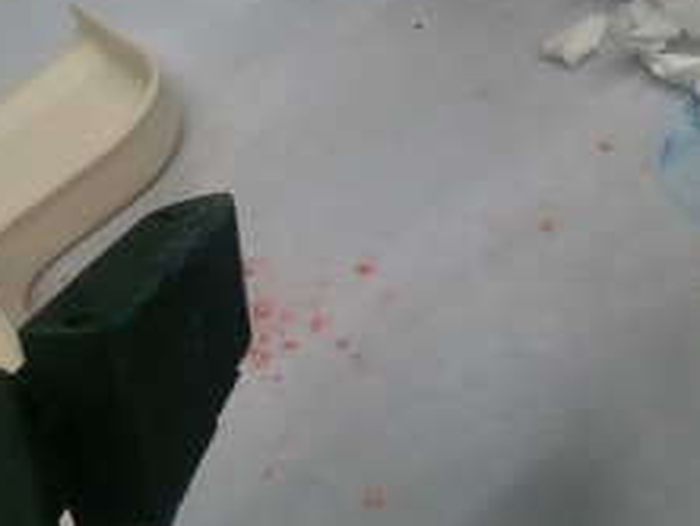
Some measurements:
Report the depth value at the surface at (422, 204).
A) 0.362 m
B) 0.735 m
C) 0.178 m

C)

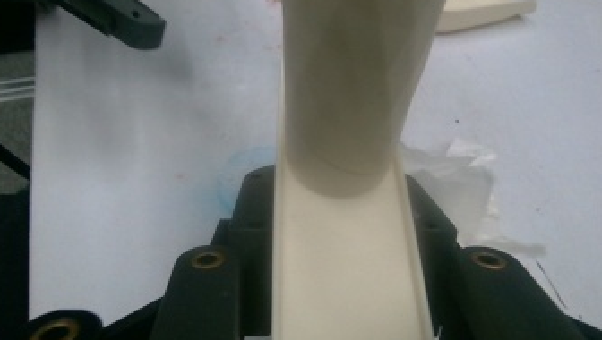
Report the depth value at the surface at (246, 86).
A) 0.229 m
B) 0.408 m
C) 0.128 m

A)

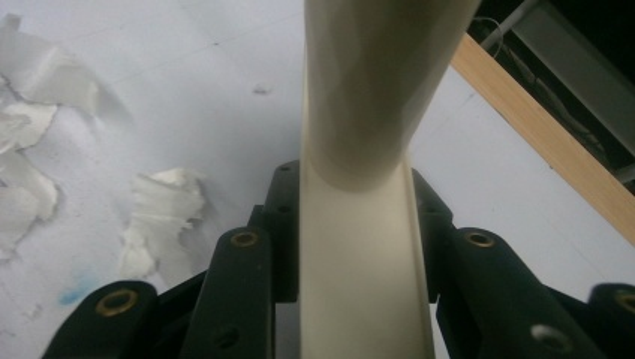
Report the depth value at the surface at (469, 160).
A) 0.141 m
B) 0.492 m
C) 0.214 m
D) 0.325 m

C)

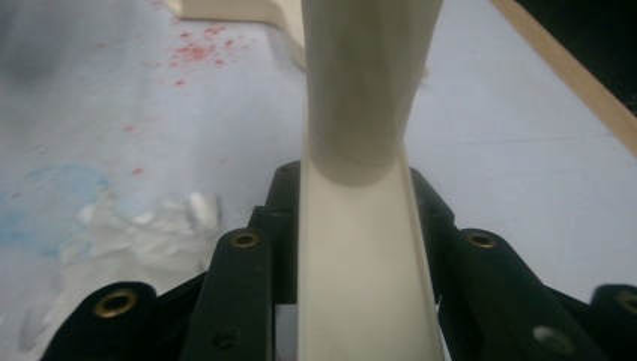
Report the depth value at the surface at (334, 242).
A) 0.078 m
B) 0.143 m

A)

